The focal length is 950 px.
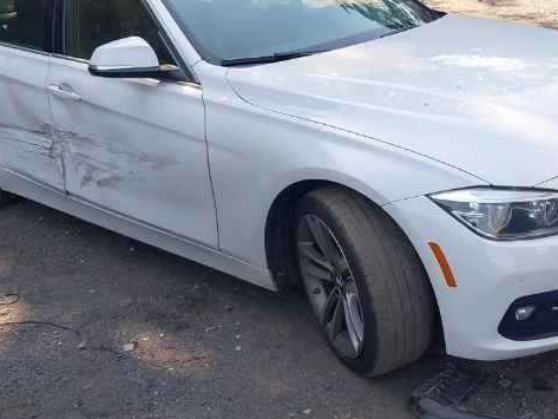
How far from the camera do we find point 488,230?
127 inches

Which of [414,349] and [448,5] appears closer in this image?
[414,349]

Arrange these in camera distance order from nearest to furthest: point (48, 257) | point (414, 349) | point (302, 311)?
point (414, 349)
point (302, 311)
point (48, 257)

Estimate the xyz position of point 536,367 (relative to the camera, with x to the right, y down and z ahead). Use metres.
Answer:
(1.01, 0.62, 3.76)

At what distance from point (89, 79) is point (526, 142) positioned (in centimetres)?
228

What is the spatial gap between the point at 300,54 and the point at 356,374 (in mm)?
1459

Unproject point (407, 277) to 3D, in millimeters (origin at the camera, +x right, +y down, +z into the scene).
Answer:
(462, 245, 3428)

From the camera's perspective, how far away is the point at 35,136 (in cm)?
515

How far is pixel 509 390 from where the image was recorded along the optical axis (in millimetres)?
3644

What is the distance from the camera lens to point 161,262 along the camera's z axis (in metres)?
5.08

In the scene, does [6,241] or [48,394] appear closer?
[48,394]

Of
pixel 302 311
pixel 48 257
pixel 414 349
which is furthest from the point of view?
pixel 48 257

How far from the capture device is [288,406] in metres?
3.69

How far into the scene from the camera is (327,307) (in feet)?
12.6

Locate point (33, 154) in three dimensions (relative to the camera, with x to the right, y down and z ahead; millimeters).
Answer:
(-1334, -304, 5226)

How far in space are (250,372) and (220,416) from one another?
32 cm

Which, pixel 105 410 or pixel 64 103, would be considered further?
pixel 64 103

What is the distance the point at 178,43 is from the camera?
4.30 metres

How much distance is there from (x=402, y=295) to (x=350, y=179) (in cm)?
46

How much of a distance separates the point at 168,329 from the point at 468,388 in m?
1.43

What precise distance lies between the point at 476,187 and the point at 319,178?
64 centimetres

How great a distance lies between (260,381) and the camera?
12.7 feet

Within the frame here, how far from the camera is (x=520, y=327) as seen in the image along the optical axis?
3.34m
